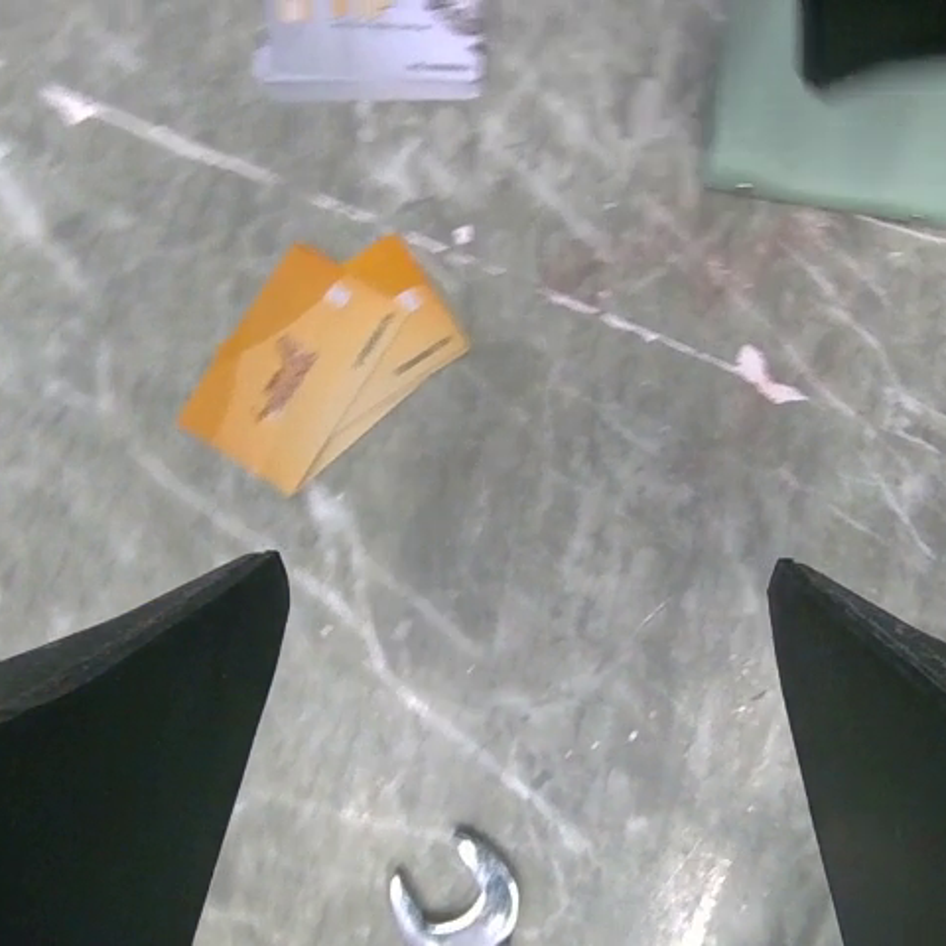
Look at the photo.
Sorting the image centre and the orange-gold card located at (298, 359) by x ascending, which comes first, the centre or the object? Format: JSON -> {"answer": "the object"}
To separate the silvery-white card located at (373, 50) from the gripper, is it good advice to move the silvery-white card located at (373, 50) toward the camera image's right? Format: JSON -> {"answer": "no"}
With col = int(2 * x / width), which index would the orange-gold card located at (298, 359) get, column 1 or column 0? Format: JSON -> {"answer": "column 0"}
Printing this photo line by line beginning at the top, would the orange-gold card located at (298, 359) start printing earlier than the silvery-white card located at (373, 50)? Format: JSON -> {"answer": "no"}
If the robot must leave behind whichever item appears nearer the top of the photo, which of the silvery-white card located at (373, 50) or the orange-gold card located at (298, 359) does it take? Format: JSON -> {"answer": "the orange-gold card"}
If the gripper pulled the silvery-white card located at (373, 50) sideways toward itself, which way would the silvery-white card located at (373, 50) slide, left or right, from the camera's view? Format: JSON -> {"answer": "right"}
